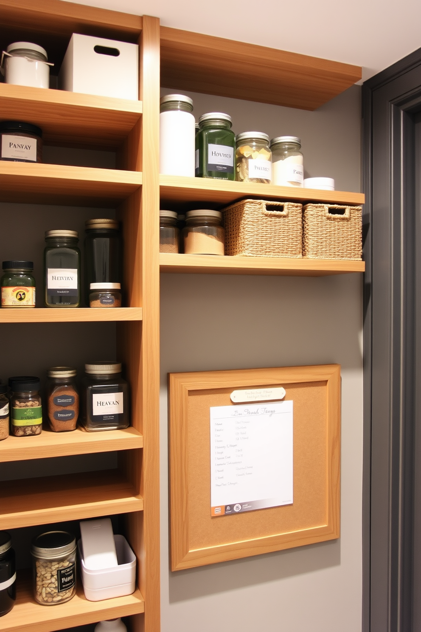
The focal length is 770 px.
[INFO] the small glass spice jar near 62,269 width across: 0.08 m
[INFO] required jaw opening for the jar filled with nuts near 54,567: 0.09 m
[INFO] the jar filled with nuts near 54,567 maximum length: 0.16 m
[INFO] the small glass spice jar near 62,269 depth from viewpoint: 1.66 m
